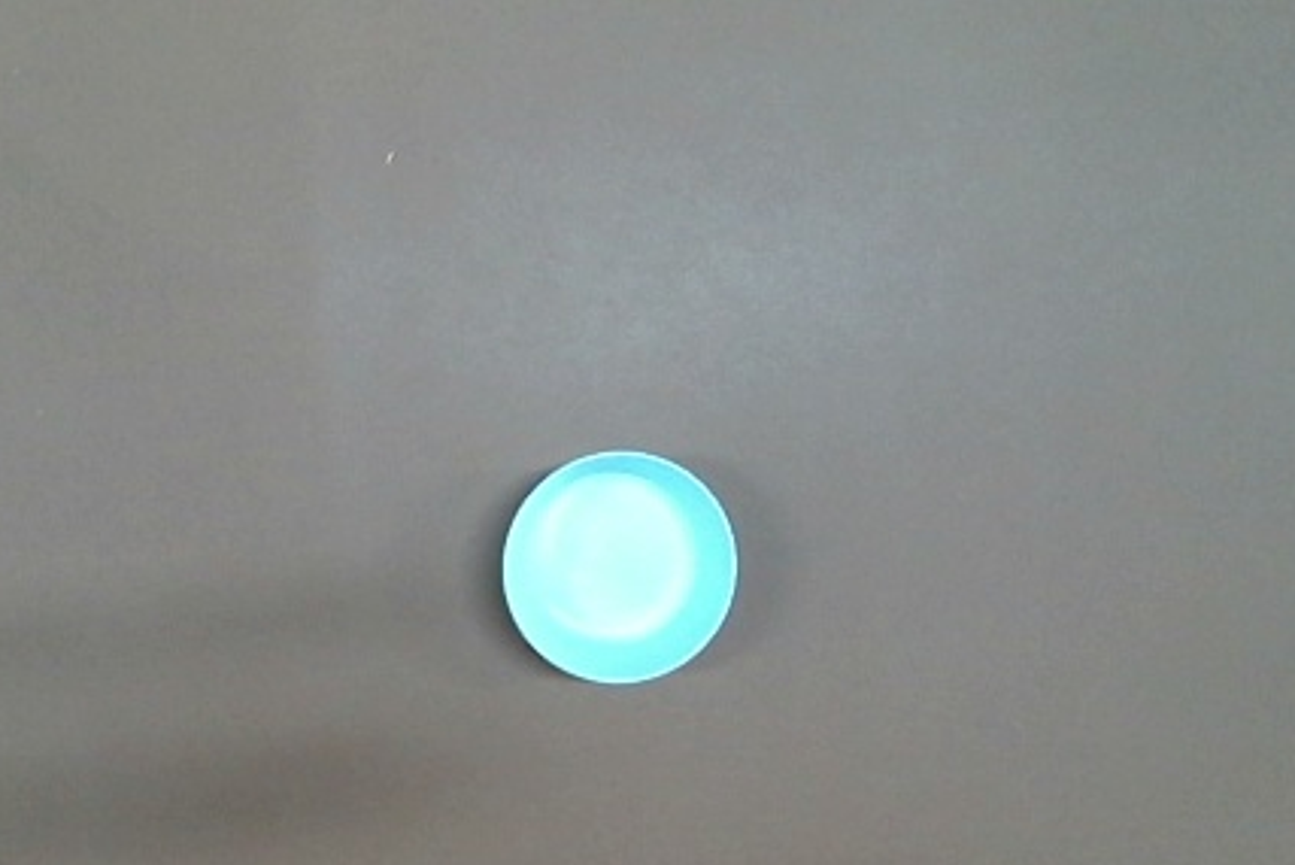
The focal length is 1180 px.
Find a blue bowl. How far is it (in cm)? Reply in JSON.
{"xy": [617, 563], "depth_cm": 63.9}
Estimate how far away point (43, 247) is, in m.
0.615
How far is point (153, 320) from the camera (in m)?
0.621
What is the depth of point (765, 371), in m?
0.629
